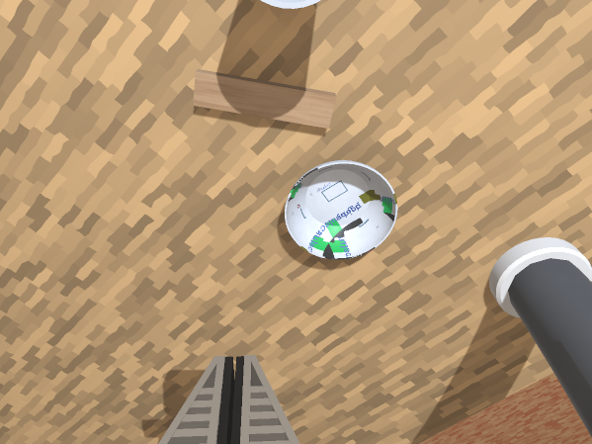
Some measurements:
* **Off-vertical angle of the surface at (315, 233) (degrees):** 39
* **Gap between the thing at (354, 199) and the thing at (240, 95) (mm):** 27
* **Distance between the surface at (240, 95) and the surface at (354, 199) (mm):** 141
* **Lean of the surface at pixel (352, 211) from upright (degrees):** 90
